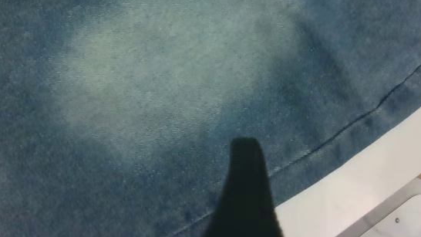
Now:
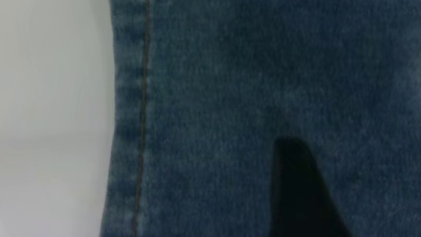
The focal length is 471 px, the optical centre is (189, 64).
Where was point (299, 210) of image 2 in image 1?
on the gripper
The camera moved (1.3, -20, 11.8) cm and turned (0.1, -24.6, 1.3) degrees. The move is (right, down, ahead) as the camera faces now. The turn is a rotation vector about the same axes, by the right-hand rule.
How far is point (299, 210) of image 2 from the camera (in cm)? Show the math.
Match in image 1: it moves with the camera, so can't triangulate
Estimated depth ≈ 9.5 cm
